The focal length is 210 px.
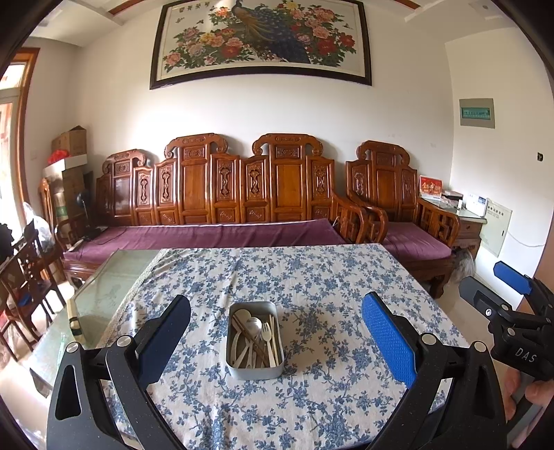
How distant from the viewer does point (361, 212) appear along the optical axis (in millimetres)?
1041

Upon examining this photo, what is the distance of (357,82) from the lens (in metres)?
1.287

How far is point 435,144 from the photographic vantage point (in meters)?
1.478

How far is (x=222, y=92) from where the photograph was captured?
1314 mm

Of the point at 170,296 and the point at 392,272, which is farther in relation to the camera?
the point at 392,272

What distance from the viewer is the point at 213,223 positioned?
60.44 inches

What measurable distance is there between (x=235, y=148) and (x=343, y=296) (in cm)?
131.5

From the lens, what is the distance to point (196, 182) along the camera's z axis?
58.69 inches

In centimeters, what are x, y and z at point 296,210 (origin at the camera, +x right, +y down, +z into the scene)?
(14.6, -18.7, 156.3)

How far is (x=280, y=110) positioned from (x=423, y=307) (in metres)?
1.515

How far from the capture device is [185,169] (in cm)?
146.8

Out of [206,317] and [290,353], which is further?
[206,317]

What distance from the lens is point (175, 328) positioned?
0.306 feet

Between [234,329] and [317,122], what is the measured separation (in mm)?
1508

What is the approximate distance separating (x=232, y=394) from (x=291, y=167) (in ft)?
4.724

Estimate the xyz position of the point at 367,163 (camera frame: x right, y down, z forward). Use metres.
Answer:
(0.722, -0.576, 1.518)

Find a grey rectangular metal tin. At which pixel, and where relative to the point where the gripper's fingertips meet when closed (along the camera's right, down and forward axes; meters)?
(254,340), offset (-0.054, 0.221, 0.342)

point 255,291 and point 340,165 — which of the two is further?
point 340,165
